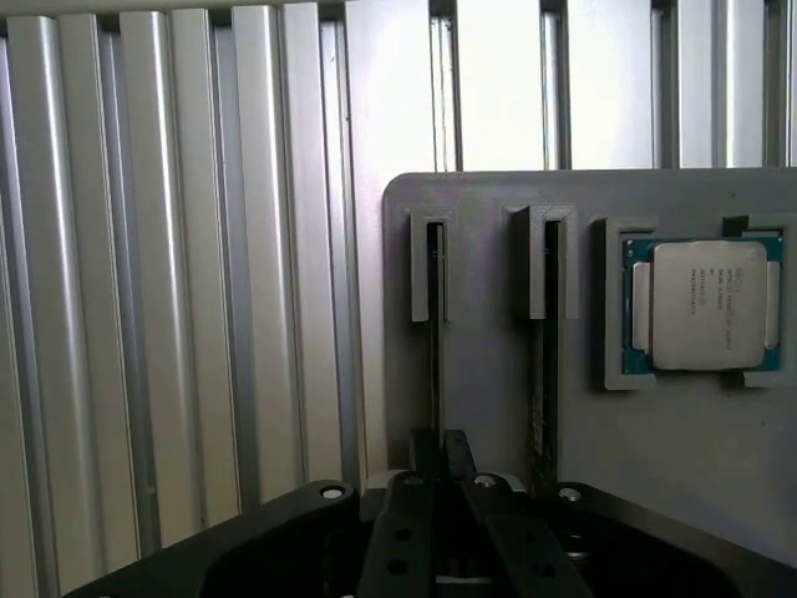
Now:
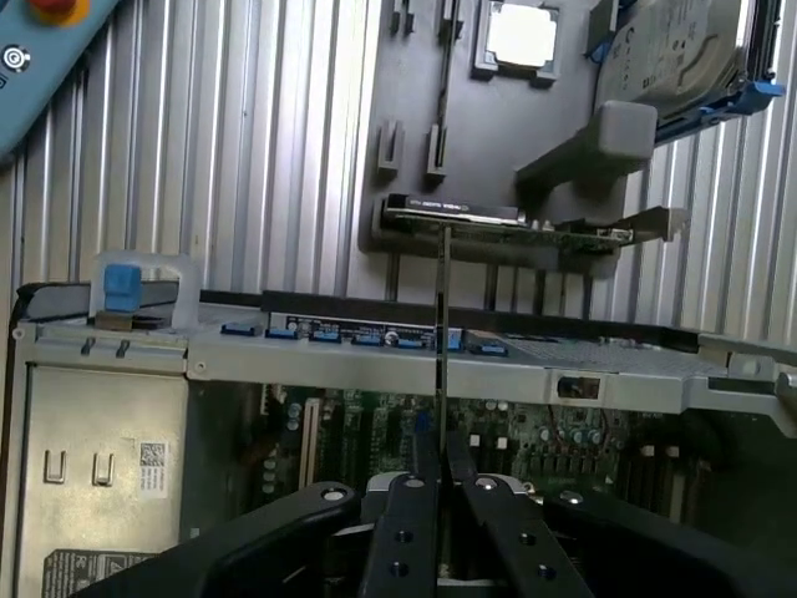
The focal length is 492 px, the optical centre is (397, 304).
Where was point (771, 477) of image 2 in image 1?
out of view
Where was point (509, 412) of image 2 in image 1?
out of view
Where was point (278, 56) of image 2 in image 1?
[189, 395]
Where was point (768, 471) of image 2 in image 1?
out of view
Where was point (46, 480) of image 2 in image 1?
out of view
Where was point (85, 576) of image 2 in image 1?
out of view
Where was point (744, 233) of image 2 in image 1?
out of view
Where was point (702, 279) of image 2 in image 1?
out of view
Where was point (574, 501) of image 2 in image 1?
on the gripper
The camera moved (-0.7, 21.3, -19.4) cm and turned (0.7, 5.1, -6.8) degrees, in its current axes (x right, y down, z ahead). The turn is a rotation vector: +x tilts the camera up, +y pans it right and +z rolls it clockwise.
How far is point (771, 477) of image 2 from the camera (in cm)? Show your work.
Same point in image 1: out of view, so can't triangulate
Estimated depth: about 30.6 cm
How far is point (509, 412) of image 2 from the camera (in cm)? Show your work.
Same point in image 1: out of view, so can't triangulate
Estimated depth: about 37.7 cm
